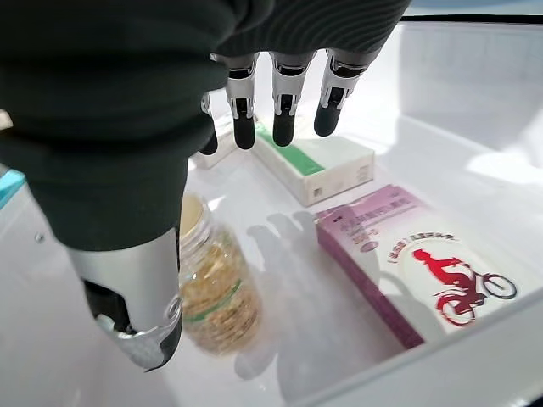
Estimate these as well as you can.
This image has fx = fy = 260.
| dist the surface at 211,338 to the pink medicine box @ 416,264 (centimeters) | 12.8 |
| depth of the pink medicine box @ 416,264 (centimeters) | 15.8 |
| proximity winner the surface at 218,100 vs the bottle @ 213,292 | bottle @ 213,292 |
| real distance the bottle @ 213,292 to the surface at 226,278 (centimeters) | 1.0 |
